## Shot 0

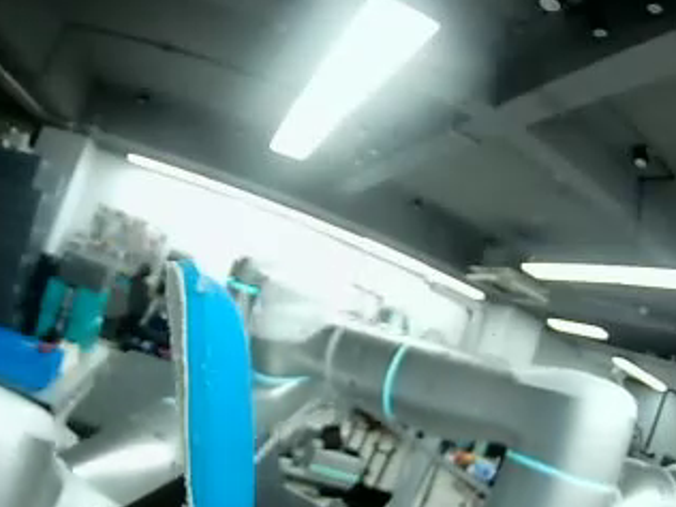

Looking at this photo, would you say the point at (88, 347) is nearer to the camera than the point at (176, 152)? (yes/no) Yes.
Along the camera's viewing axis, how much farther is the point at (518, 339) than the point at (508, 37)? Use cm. 347 cm.
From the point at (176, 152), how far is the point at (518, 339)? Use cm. 480 cm.
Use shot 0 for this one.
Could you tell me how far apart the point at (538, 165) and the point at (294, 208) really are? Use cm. 263 cm.
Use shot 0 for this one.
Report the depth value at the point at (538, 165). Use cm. 333 cm.
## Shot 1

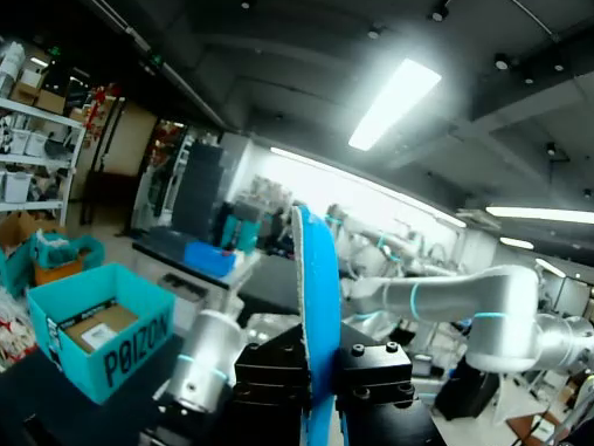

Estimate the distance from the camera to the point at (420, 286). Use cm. 46 cm.
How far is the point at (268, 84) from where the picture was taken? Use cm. 357 cm.
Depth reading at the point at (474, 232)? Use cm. 458 cm.
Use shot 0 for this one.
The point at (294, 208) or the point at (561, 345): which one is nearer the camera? The point at (294, 208).
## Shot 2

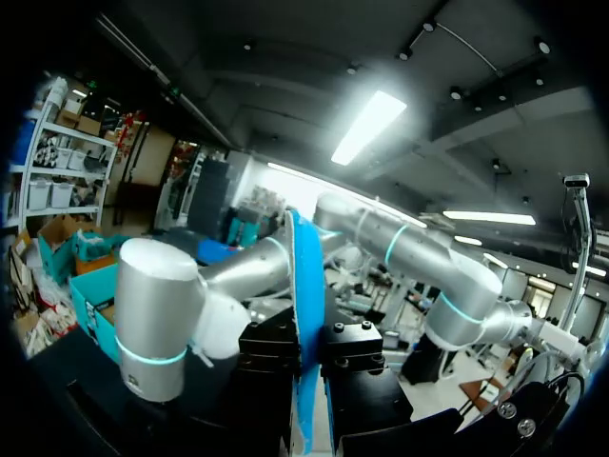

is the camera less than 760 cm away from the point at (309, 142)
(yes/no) Yes.
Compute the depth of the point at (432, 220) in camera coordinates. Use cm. 456 cm.
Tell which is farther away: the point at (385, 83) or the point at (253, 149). The point at (253, 149).
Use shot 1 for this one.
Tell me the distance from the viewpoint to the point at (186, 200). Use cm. 182 cm.
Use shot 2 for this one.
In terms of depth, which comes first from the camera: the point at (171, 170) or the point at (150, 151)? The point at (150, 151).
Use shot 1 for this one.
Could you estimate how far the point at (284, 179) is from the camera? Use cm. 492 cm.
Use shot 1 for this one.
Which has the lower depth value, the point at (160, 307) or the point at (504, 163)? The point at (160, 307).
